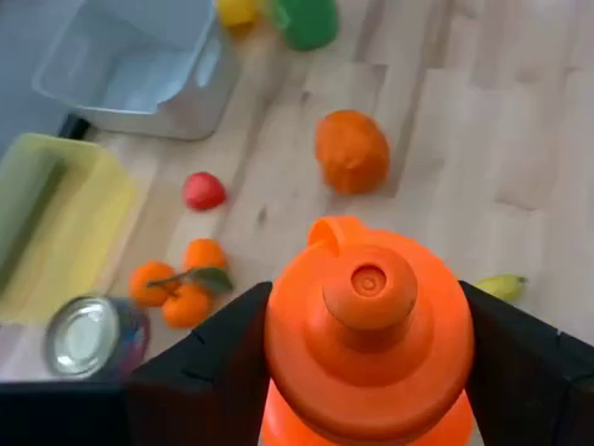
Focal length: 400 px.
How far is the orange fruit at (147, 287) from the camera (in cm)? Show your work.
Real size ≈ 4.2 cm
Edges: (135, 300), (168, 267)
Size in pixels = √((168 - 135)² + (300 - 267)²) = 47 px
Distance = focal length × real size / size in pixels = 400 × 4.2 / 47 = 35.7 cm
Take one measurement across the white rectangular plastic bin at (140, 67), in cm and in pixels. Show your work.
Real size ≈ 21.5 cm
Edges: (38, 69), (238, 69)
Size in pixels = 238 - 38 = 200 px
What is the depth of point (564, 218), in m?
0.341
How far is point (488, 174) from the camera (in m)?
0.371
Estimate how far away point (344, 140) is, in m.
0.345
